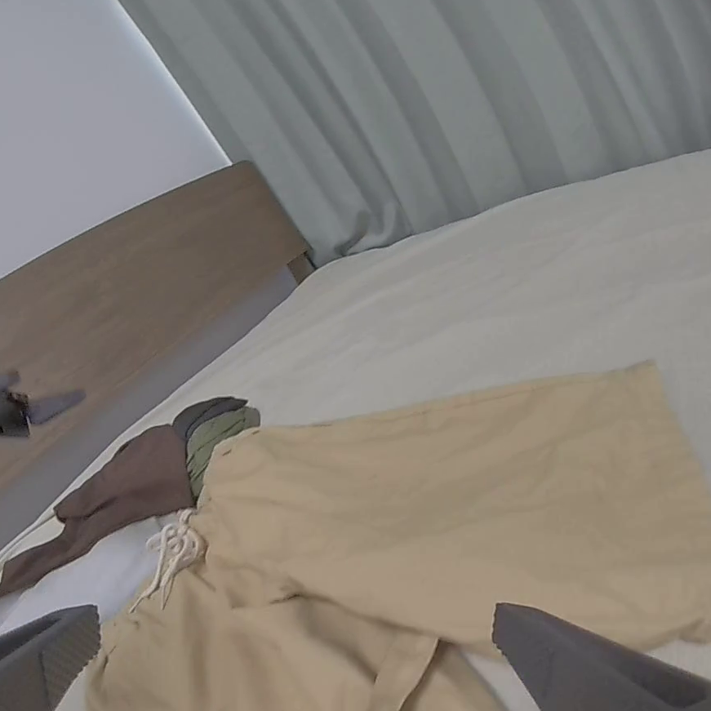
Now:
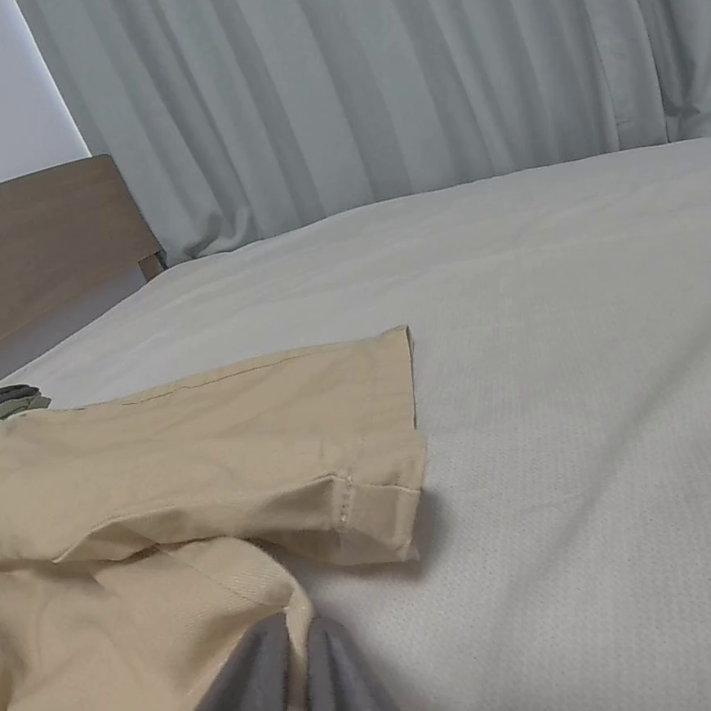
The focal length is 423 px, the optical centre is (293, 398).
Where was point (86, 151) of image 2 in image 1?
[226, 159]
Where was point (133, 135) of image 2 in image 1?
[274, 140]
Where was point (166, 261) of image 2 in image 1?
[316, 260]
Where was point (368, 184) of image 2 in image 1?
[519, 174]
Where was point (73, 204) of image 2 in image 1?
[223, 212]
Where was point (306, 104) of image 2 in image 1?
[451, 97]
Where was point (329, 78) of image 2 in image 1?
[472, 70]
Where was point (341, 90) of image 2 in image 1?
[485, 81]
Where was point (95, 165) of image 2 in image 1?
[239, 172]
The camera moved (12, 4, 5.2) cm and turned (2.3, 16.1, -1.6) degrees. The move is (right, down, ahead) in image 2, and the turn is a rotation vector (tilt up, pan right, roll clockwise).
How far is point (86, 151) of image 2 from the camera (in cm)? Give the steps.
Same point in image 1: (226, 159)
Lens distortion: too large to triangulate
Depth by eye ≈ 124.9 cm
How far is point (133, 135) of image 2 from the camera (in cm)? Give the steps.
Same point in image 1: (274, 140)
Lens distortion: too large to triangulate
Depth by eye ≈ 115.1 cm
